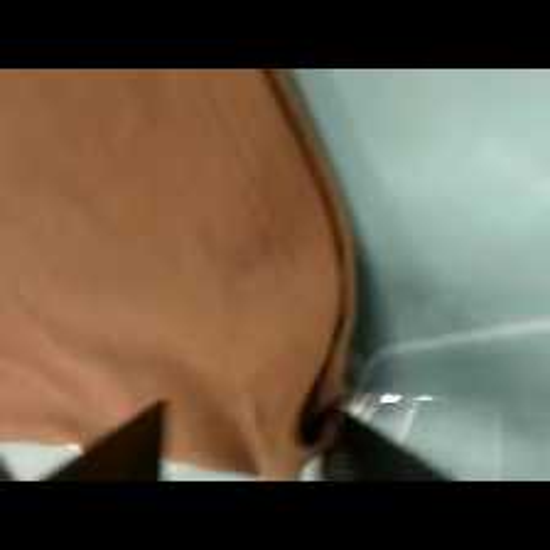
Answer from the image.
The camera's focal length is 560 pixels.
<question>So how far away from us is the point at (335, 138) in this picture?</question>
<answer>It's roughly 13.9 centimetres from the lens.</answer>
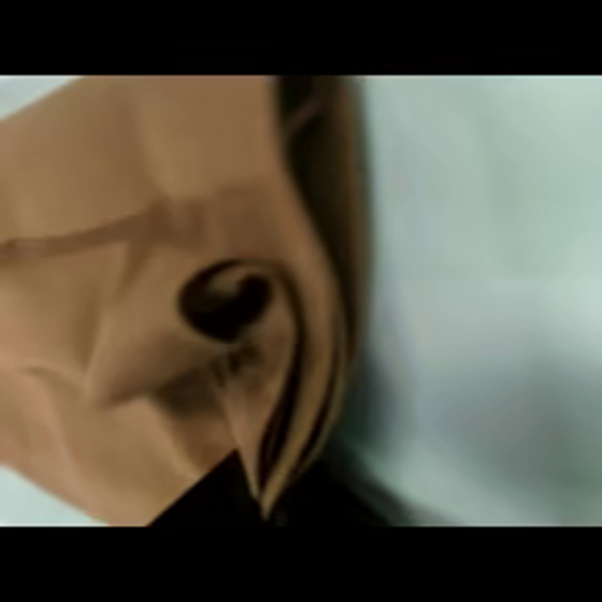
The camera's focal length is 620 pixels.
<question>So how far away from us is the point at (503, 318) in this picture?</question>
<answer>It's roughly 12.0 centimetres from the lens.</answer>
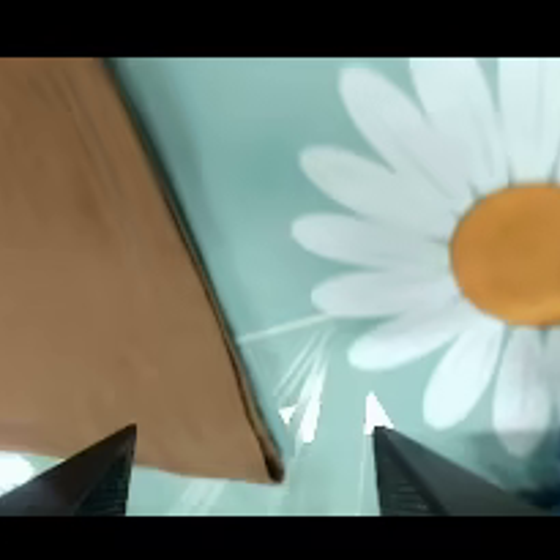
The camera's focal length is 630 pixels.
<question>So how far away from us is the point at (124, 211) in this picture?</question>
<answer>It's roughly 21.9 centimetres from the lens.</answer>
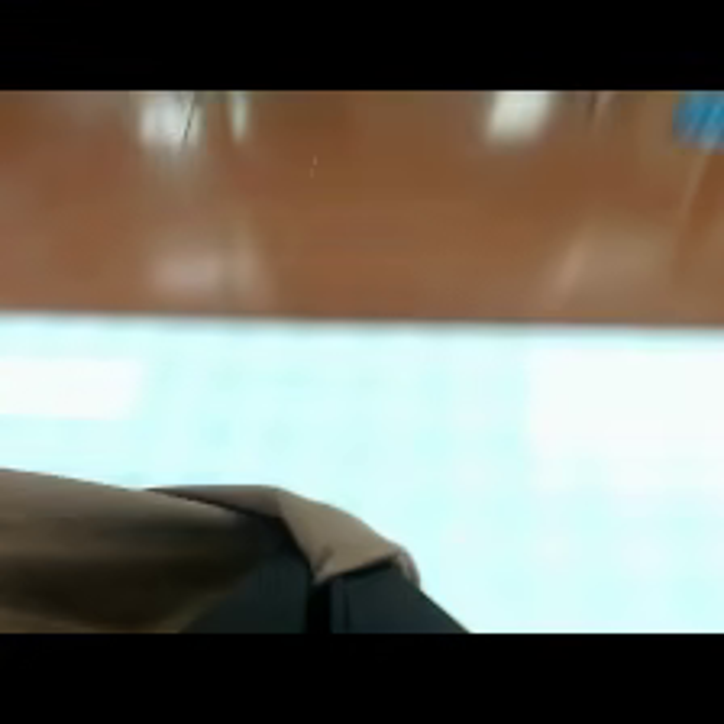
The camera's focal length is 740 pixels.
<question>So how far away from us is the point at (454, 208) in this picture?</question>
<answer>It's roughly 81.0 centimetres from the lens.</answer>
